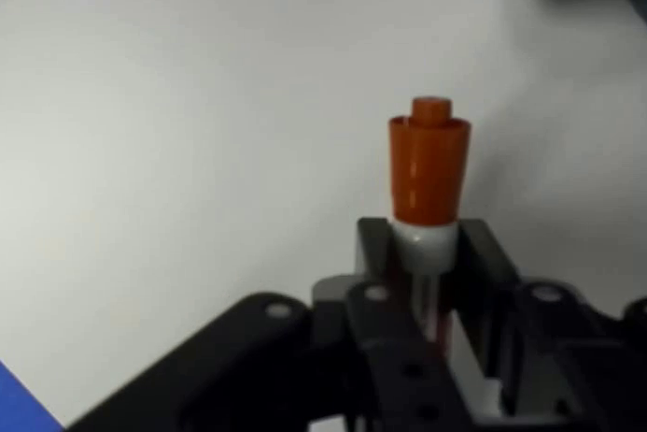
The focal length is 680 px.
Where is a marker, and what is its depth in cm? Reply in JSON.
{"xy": [428, 135], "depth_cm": 15.2}
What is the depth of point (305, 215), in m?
0.21
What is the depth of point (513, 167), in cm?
21.2
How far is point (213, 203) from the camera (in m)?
0.22
